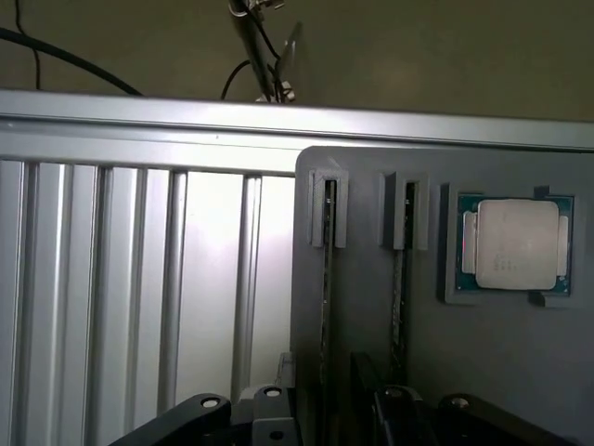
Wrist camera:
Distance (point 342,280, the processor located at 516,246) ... 8.3 centimeters
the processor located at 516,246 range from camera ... 16.9 centimeters
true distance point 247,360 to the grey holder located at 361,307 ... 6.9 centimeters
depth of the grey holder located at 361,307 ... 18.4 centimeters
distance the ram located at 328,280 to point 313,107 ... 9.0 centimeters
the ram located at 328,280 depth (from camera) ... 18.0 centimeters
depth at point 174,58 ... 104.7 centimeters
